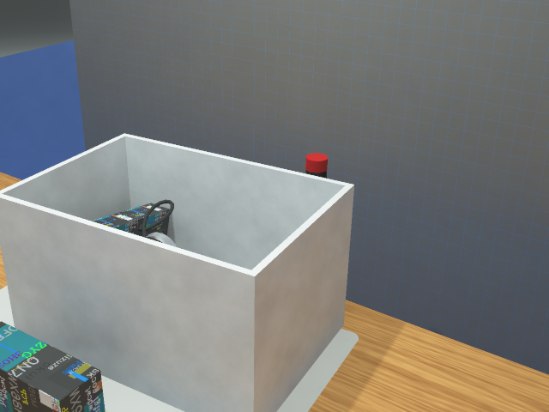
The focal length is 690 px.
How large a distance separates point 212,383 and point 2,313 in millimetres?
395

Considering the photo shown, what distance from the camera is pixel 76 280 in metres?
0.829

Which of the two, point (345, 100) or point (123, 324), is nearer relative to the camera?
point (123, 324)

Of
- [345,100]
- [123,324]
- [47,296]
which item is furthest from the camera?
[345,100]

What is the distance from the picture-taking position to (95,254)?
0.793 m

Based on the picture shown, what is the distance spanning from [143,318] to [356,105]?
642 mm

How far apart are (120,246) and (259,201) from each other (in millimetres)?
257

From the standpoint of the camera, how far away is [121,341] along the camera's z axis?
0.832m

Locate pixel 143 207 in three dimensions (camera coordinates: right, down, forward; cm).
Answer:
(-19.9, 0.2, 103.9)

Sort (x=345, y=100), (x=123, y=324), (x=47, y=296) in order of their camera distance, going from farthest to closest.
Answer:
(x=345, y=100) > (x=47, y=296) > (x=123, y=324)

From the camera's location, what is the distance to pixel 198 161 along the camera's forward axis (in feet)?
3.260

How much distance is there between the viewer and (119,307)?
809 mm

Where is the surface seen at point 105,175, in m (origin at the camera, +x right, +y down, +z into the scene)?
(-0.254, -0.046, 1.022)

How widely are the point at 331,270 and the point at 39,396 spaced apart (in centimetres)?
38.4

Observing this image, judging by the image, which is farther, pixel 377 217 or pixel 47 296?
pixel 377 217

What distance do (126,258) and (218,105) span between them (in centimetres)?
73.3

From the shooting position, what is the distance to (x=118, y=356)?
84.6 centimetres

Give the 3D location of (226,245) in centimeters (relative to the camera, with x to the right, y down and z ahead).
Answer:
(-7.1, 6.0, 102.9)

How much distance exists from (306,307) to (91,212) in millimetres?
373

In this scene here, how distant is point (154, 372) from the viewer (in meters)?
0.823

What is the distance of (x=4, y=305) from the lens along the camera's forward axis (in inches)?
39.91

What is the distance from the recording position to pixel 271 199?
957 millimetres
